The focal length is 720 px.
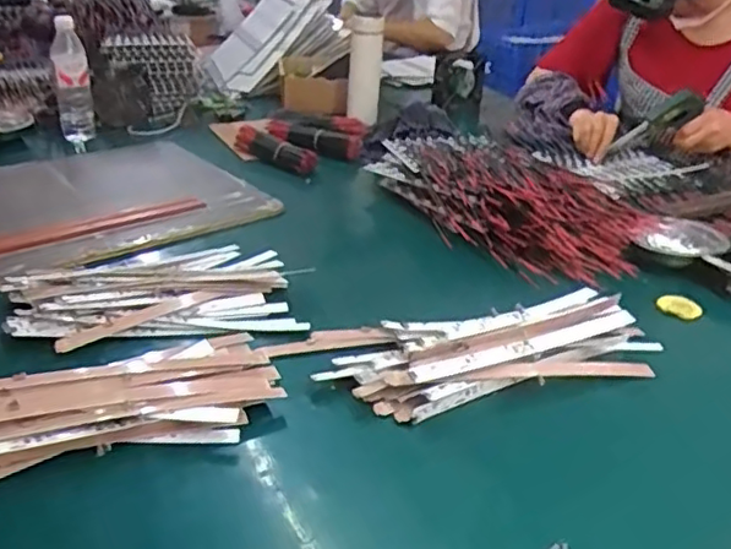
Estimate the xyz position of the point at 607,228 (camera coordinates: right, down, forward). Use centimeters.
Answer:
(33.8, -6.4, 104.1)

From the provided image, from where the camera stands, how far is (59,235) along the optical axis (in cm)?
103.6

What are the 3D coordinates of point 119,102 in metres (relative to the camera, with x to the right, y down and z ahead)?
(-0.580, -0.406, 1.668)

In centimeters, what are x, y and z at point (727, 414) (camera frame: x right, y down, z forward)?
(35.8, 13.9, 74.6)

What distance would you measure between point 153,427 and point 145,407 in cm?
1.9

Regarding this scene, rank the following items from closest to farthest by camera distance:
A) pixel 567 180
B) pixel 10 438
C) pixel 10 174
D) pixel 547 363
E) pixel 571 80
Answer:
pixel 10 438
pixel 547 363
pixel 567 180
pixel 10 174
pixel 571 80

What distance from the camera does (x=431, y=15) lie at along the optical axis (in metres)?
2.338

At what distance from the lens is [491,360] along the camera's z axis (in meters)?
0.737

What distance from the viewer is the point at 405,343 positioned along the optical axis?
74.7 centimetres

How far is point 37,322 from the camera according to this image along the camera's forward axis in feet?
2.601

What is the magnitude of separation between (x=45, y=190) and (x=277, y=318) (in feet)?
2.120

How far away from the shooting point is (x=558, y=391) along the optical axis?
738 millimetres

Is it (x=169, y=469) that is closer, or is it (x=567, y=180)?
(x=169, y=469)

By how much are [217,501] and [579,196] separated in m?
0.698

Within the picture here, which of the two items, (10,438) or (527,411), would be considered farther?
(527,411)

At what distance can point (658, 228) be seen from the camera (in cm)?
105.8

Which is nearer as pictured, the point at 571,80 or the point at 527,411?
the point at 527,411

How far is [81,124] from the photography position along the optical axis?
162.0 cm

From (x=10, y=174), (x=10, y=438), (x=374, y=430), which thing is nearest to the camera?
(x=10, y=438)

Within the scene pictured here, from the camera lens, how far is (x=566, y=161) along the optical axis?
58.59 inches

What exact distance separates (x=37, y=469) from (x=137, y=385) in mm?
114

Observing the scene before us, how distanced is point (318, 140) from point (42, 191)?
1.795 feet

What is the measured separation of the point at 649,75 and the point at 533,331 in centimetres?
93.4
